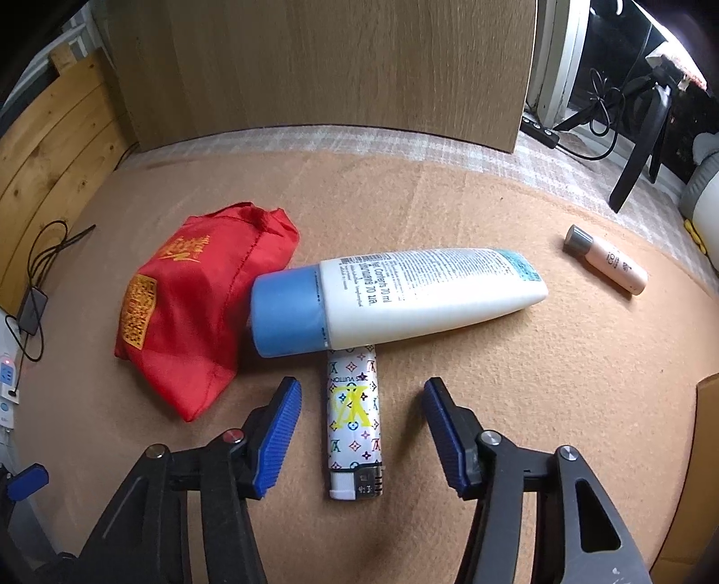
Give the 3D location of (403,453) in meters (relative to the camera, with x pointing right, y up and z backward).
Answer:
(0.019, -0.065, -0.115)

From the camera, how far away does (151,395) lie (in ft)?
0.448

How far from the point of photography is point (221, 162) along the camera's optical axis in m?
0.229

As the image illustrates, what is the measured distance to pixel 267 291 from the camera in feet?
0.352

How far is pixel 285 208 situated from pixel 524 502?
0.235m

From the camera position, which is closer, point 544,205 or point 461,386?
point 461,386

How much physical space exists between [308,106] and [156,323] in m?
0.247

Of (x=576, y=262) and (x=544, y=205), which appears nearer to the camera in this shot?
(x=576, y=262)

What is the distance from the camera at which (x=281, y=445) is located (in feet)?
0.286

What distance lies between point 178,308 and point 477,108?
0.860 feet

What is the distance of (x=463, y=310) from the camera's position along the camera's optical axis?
0.114m

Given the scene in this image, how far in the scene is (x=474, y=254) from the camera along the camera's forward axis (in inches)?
5.01

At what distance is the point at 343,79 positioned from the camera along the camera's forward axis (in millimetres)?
189

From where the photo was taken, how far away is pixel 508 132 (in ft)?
0.596

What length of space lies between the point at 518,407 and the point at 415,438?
54mm

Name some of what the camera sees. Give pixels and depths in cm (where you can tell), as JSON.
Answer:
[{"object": "blue cap", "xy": [290, 311], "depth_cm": 10.4}, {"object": "small pink bottle", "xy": [607, 265]}, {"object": "patterned white lighter", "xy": [354, 422], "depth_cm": 11.3}, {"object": "wooden panel", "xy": [324, 68]}, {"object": "red pouch", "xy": [193, 310], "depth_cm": 11.3}]

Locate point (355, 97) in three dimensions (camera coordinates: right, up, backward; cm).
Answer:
(-0.5, 20.0, -20.3)

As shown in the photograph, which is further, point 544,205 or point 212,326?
point 544,205
